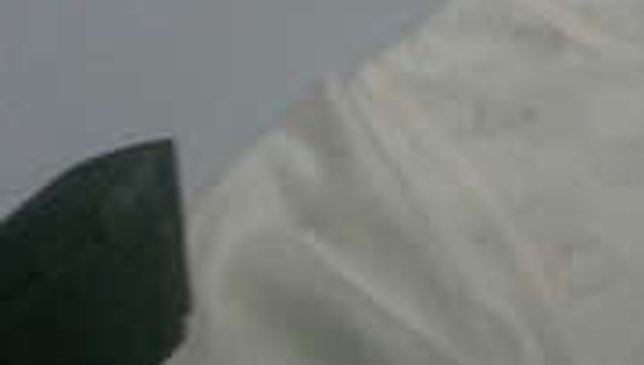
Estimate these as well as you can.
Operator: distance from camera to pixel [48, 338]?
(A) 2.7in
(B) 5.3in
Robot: A
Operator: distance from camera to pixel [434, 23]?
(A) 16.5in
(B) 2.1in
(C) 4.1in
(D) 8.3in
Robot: D
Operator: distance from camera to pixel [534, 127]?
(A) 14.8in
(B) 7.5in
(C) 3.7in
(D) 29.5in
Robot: B
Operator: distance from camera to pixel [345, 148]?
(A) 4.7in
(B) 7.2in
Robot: B
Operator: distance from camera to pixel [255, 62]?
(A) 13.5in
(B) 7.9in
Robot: B
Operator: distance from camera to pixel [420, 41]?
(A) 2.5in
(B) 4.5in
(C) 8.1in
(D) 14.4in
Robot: C
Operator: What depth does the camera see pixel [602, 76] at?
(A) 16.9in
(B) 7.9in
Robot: B
